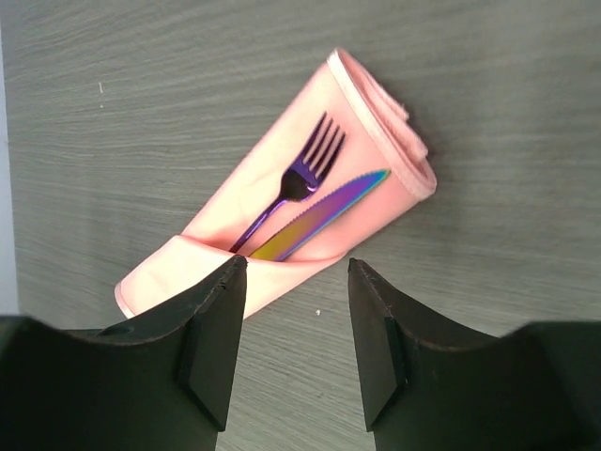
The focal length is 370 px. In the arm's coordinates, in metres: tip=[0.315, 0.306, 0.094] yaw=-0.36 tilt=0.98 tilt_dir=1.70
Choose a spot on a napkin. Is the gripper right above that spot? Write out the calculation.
Napkin: at (380, 141)
Spot straight below the gripper: (373, 251)
Gap right in the picture ~ 0.013 m
Gap up in the picture ~ 0.058 m
Picture right, in the arm's axes = (cos(yaw), sin(yaw)) = (cos(-0.36), sin(-0.36)) = (0.936, -0.352)
Picture up, in the arm's axes = (-sin(yaw), cos(yaw)) = (0.352, 0.936)
Move = gap right * picture right + gap up * picture up = 0.013 * (0.936, -0.352) + 0.058 * (0.352, 0.936) = (0.033, 0.050) m
New position = tip + move = (0.315, 0.306) + (0.033, 0.050) = (0.348, 0.356) m
Distance to move = sqrt(0.033**2 + 0.050**2) = 0.060 m
Lined up (within 0.02 m)? 0.060 >= 0.02, so no
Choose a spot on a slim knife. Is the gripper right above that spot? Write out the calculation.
Slim knife: at (310, 223)
Spot straight below the gripper: (373, 251)
Gap right in the picture ~ -0.034 m
Gap up in the picture ~ 0.016 m
Picture right, in the arm's axes = (cos(yaw), sin(yaw)) = (cos(-0.36), sin(-0.36)) = (0.936, -0.352)
Picture up, in the arm's axes = (-sin(yaw), cos(yaw)) = (0.352, 0.936)
Move = gap right * picture right + gap up * picture up = -0.034 * (0.936, -0.352) + 0.016 * (0.352, 0.936) = (-0.026, 0.027) m
New position = tip + move = (0.315, 0.306) + (-0.026, 0.027) = (0.289, 0.333) m
Distance to move = sqrt((-0.026)**2 + 0.027**2) = 0.037 m
Lined up (within 0.02 m)? 0.037 >= 0.02, so no
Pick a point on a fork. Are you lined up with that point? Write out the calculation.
Fork: at (307, 171)
Spot straight below the gripper: (373, 251)
Gap right in the picture ~ -0.036 m
Gap up in the picture ~ 0.046 m
Picture right, in the arm's axes = (cos(yaw), sin(yaw)) = (cos(-0.36), sin(-0.36)) = (0.936, -0.352)
Picture up, in the arm's axes = (-sin(yaw), cos(yaw)) = (0.352, 0.936)
Move = gap right * picture right + gap up * picture up = -0.036 * (0.936, -0.352) + 0.046 * (0.352, 0.936) = (-0.018, 0.056) m
New position = tip + move = (0.315, 0.306) + (-0.018, 0.056) = (0.297, 0.362) m
Distance to move = sqrt((-0.018)**2 + 0.056**2) = 0.059 m
Lined up (within 0.02 m)? 0.059 >= 0.02, so no
